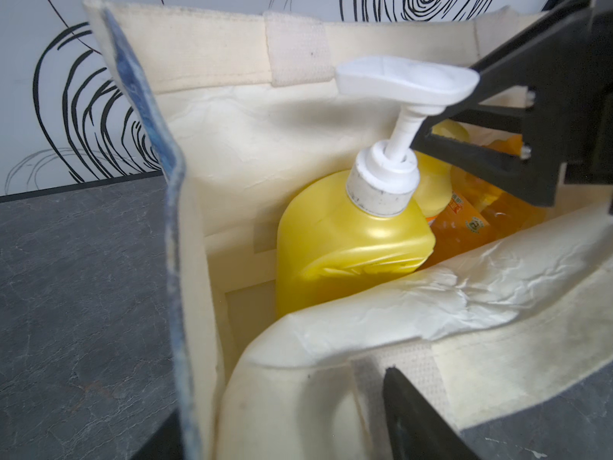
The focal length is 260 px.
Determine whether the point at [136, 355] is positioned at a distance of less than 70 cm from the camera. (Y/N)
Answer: Y
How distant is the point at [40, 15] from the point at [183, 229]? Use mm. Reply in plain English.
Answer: Going straight from the point at [183, 229] to the point at [40, 15] covers 421 mm.
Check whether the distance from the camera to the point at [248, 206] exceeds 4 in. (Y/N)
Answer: Y
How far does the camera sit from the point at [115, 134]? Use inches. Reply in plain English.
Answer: The point at [115, 134] lies at roughly 16.1 in from the camera.
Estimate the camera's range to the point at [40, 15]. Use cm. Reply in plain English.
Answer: The depth of the point at [40, 15] is 29.3 cm.
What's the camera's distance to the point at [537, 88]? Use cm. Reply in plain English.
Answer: The distance from the camera to the point at [537, 88] is 10.4 cm.
